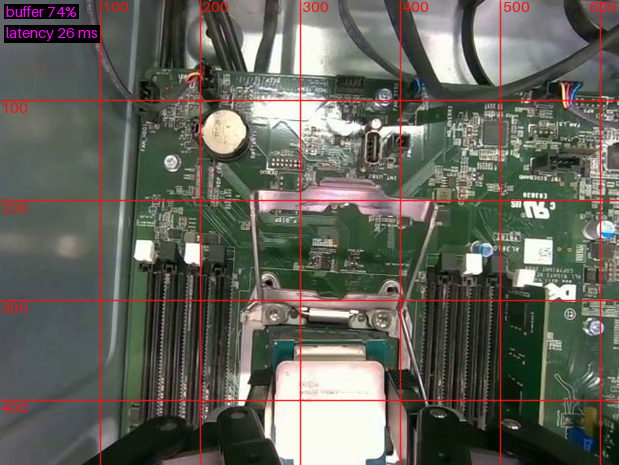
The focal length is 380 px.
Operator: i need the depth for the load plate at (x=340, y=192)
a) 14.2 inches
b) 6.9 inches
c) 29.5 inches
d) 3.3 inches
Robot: b
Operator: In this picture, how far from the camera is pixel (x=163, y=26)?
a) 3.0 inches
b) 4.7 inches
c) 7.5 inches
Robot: c
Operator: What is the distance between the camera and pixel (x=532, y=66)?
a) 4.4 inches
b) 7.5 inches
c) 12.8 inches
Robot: b
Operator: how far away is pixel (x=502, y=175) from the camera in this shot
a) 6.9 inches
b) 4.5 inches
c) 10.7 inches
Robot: a
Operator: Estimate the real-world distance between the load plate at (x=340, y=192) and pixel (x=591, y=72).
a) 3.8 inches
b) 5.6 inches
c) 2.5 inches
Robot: b
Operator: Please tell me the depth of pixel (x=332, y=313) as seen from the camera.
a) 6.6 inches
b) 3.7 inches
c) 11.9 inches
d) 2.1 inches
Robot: a
